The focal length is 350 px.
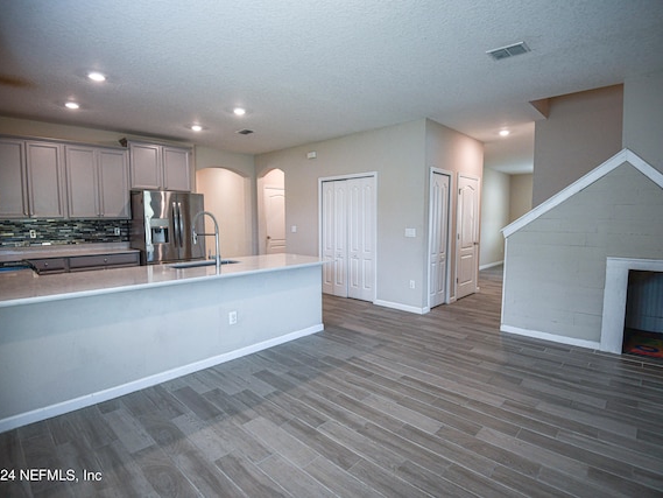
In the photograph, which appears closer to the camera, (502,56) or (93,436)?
(93,436)

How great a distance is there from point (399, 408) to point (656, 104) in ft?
12.4

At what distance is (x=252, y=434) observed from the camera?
2.27 meters

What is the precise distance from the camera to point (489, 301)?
5.71 metres

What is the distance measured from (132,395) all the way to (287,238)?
4456 millimetres

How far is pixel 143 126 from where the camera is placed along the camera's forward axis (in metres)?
5.23

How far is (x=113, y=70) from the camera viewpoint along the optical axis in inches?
129

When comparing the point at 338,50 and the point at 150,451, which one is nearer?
the point at 150,451

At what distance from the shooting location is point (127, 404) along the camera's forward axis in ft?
8.76

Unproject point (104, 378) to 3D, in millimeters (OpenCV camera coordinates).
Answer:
(-1712, 978, 2731)

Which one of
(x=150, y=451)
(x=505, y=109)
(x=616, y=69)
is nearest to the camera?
(x=150, y=451)

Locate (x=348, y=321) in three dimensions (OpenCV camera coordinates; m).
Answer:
(0.24, 0.96, 4.66)

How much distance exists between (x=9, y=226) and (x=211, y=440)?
464 centimetres

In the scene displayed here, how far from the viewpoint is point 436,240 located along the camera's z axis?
17.0ft

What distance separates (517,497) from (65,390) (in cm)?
296

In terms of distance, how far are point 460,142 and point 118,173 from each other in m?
5.29

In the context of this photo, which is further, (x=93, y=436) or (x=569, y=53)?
(x=569, y=53)

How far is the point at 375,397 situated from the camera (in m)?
2.70

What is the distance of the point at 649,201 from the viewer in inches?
129

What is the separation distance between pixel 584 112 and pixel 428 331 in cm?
346

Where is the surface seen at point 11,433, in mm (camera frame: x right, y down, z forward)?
(-2047, 1179, 2339)

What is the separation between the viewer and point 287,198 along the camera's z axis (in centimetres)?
687

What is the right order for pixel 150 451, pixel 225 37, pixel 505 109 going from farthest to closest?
pixel 505 109, pixel 225 37, pixel 150 451
